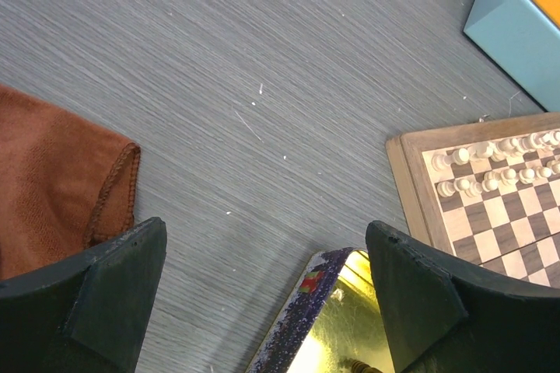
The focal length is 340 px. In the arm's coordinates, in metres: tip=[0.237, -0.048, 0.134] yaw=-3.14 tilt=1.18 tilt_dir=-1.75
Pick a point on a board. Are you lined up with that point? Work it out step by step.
Board: pixel (480, 227)
Spot straight below the gripper: (205, 251)
Error right in the picture ~ 0.271 m
Error up in the picture ~ 0.030 m
Picture right, in the arm's axes = (cos(yaw), sin(yaw)) = (cos(-3.14), sin(-3.14)) = (-1.000, -0.002)
Picture up, in the arm's axes = (-sin(yaw), cos(yaw)) = (0.002, -1.000)
Move = error right * picture right + error up * picture up = 0.271 * (-1.000, -0.002) + 0.030 * (0.002, -1.000) = (-0.271, -0.031) m
New position = tip + move = (0.237, -0.048) + (-0.271, -0.031) = (-0.034, -0.079) m
Length of the move = sqrt((-0.271)**2 + (-0.031)**2) = 0.273 m
Lined up (within 0.02 m)? 0.273 >= 0.02, so no
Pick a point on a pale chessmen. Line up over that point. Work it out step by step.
Pale chessmen: pixel (448, 188)
Spot straight below the gripper: (205, 251)
Error right in the picture ~ 0.221 m
Error up in the picture ~ 0.063 m
Picture right, in the arm's axes = (cos(yaw), sin(yaw)) = (cos(-3.14), sin(-3.14)) = (-1.000, -0.002)
Picture up, in the arm's axes = (-sin(yaw), cos(yaw)) = (0.002, -1.000)
Move = error right * picture right + error up * picture up = 0.221 * (-1.000, -0.002) + 0.063 * (0.002, -1.000) = (-0.221, -0.063) m
New position = tip + move = (0.237, -0.048) + (-0.221, -0.063) = (0.016, -0.111) m
Length of the move = sqrt((-0.221)**2 + (-0.063)**2) = 0.230 m
Lined up to begin with (within 0.02 m)? 0.230 >= 0.02, so no
